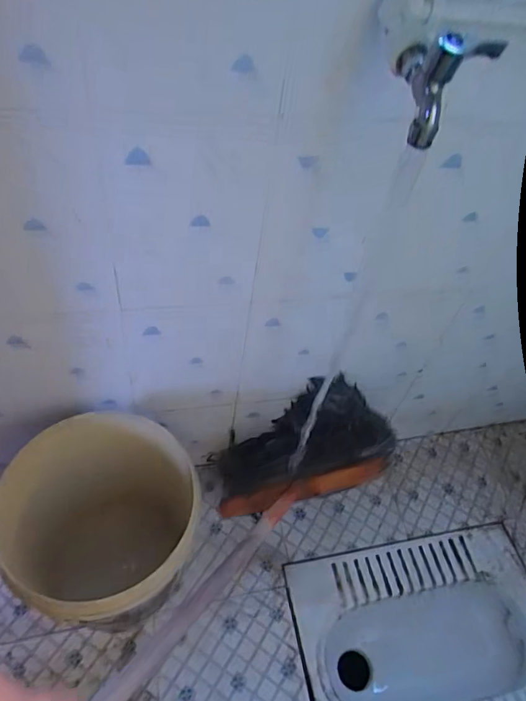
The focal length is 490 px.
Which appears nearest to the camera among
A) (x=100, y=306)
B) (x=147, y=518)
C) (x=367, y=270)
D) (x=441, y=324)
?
(x=100, y=306)

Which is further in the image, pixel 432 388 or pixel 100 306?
pixel 432 388

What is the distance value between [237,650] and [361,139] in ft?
3.28

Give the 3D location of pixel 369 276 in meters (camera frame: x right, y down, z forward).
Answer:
(0.185, -0.127, 0.839)

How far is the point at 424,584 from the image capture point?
1.22m

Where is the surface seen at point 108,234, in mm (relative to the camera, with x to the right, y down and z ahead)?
(-211, -158, 663)

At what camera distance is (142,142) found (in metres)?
0.56

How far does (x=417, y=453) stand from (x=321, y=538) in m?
0.42

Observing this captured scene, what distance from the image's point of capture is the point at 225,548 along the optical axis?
113.1 cm

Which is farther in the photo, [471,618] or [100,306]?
[471,618]

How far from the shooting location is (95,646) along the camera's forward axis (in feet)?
3.22

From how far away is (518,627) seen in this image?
1.23 metres

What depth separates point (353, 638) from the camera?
1.24m

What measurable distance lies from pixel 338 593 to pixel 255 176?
963 mm

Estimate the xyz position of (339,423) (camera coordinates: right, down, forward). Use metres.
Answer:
(0.165, 0.157, 1.050)

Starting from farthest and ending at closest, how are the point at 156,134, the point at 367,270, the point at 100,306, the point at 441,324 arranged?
the point at 441,324
the point at 367,270
the point at 100,306
the point at 156,134

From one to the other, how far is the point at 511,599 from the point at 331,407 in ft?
2.47

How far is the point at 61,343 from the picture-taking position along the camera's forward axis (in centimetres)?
77.9

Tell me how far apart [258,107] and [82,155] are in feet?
0.69

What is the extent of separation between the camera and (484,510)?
4.482 ft

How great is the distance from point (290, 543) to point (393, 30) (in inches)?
41.26

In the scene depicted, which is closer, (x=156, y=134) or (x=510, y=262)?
(x=156, y=134)

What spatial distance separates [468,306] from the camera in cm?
97.3
